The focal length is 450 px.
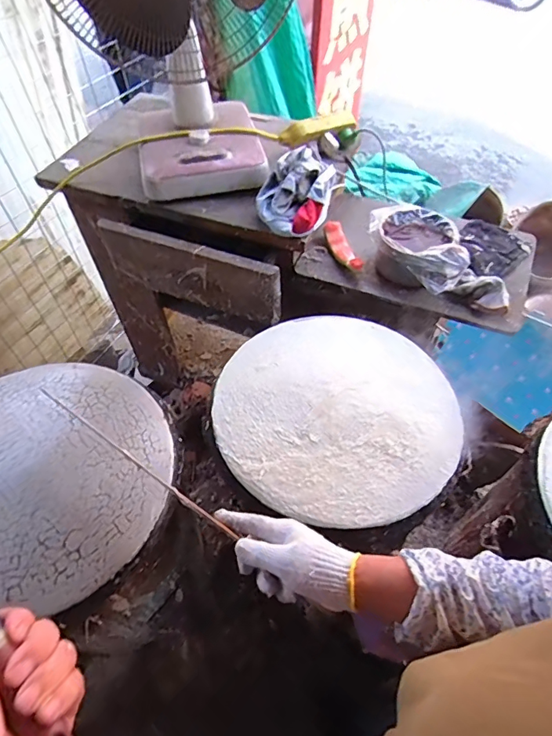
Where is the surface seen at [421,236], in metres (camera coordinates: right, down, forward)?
(0.270, -0.245, 0.835)

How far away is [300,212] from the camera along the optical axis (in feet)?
2.656

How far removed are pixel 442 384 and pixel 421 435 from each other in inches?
3.98

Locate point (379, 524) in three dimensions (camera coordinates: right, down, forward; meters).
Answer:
(0.135, 0.204, 0.587)

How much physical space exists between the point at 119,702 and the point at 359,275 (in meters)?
1.155

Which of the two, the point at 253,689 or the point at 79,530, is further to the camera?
the point at 253,689

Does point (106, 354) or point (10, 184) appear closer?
point (10, 184)

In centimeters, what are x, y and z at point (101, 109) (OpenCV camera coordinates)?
(-51.6, -76.6, 132.8)

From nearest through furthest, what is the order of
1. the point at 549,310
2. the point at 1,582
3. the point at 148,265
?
the point at 1,582 < the point at 148,265 < the point at 549,310

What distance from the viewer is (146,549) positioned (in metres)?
0.583

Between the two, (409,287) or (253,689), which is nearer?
(409,287)

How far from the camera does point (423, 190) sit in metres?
1.694

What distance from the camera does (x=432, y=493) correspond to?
61.4 cm

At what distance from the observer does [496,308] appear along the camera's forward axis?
81.1cm

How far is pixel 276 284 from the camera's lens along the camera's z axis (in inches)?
33.48

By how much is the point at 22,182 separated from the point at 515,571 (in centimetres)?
137.9

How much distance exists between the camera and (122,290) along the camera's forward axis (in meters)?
1.203

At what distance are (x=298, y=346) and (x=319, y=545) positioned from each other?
0.366 m

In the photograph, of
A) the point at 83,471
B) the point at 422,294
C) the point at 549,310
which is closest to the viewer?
the point at 83,471

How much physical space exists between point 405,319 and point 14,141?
3.505 ft

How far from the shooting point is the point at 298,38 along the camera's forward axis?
1.353m

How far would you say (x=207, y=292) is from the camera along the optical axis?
91.8 cm

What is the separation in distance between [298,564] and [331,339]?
0.406m
